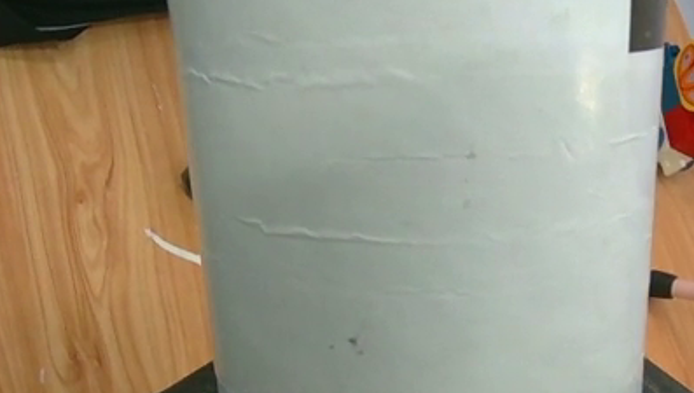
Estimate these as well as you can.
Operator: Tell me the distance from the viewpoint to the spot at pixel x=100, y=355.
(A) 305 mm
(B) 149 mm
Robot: A
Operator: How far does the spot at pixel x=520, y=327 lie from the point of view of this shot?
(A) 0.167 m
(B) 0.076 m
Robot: B
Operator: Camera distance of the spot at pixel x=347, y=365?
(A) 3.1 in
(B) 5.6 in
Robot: A
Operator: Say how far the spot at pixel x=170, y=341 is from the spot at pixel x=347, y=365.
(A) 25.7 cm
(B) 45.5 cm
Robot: A
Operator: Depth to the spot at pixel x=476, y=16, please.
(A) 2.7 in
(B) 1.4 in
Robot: A
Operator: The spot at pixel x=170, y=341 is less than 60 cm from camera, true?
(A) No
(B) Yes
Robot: B
